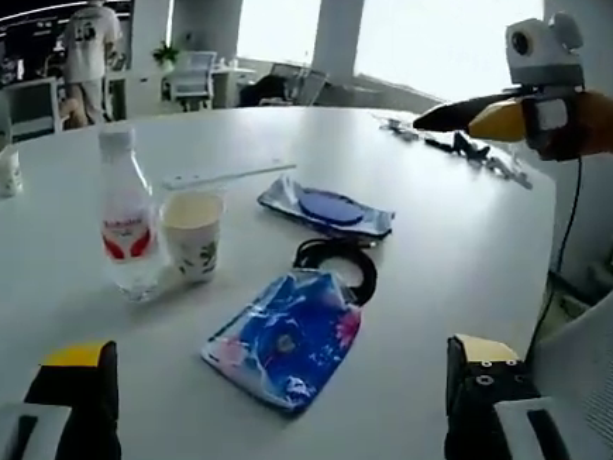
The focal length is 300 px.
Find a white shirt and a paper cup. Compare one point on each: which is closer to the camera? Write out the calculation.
White shirt: at (92, 27), depth: about 171.2 cm
Paper cup: at (192, 213), depth: about 32.3 cm
Comparison: 32.3 < 171.2
Closer to the camera: paper cup
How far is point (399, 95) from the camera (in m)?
2.320
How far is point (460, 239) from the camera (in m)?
0.461
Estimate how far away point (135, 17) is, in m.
4.037
